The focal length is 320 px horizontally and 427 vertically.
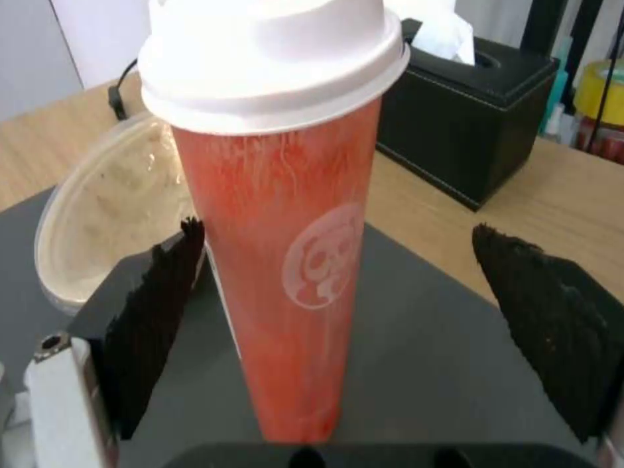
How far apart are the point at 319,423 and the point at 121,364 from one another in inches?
5.41

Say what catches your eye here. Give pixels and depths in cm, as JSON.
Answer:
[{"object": "cup", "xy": [278, 193], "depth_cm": 10.0}]

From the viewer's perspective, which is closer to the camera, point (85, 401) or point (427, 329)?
point (85, 401)

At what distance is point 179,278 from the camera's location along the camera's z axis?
99 mm

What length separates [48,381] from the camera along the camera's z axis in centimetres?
6.1

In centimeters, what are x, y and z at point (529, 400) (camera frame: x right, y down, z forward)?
(14.8, 8.5, 21.8)

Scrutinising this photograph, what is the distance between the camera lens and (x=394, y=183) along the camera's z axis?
382 mm

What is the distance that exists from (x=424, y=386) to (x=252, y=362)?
0.133 meters

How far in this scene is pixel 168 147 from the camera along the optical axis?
1.124 feet

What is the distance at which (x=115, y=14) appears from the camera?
2.864 ft

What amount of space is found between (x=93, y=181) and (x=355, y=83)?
0.287 m

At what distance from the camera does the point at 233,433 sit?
210 millimetres

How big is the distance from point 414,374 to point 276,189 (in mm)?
180

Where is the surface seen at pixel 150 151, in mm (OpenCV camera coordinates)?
(-168, -65, 333)

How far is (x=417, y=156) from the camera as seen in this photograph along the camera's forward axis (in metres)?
0.383

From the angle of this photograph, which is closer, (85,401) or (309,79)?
(85,401)

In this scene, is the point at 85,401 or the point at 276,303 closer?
the point at 85,401

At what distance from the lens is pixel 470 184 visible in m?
0.344
